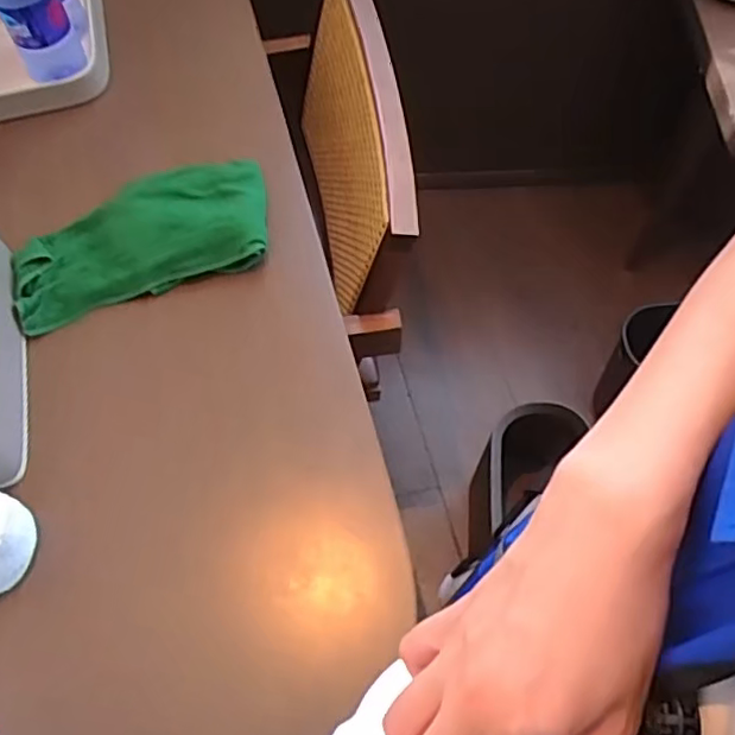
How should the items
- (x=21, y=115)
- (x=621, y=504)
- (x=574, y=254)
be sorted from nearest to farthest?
1. (x=621, y=504)
2. (x=21, y=115)
3. (x=574, y=254)

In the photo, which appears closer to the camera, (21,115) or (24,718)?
(24,718)

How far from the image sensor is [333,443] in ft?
2.04

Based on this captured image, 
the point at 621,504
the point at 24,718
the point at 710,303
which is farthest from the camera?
the point at 24,718

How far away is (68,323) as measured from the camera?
2.220 feet

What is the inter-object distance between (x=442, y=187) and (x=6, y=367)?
130.0cm

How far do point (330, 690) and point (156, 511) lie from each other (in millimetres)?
209

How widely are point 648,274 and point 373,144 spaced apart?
104.3 cm

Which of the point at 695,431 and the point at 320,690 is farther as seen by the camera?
the point at 320,690

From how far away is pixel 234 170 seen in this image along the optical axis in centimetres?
74.4

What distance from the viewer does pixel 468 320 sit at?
154.5 cm

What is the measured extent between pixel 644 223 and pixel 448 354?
61.7 cm

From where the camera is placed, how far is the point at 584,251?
5.418ft

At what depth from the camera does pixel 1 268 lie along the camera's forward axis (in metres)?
0.68

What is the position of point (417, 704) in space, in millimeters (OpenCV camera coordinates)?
(18, 125, 260)

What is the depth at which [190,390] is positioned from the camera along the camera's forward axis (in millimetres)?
645

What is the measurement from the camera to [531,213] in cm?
169.9

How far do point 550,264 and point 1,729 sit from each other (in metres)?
1.40

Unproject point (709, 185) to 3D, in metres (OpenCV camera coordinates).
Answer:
(0.830, -0.441, 1.708)

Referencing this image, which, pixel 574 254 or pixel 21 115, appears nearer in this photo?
pixel 21 115

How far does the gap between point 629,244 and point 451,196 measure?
1.432 feet

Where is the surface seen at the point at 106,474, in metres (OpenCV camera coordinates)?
(-0.228, 0.093, 0.612)

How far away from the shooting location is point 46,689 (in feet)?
1.80
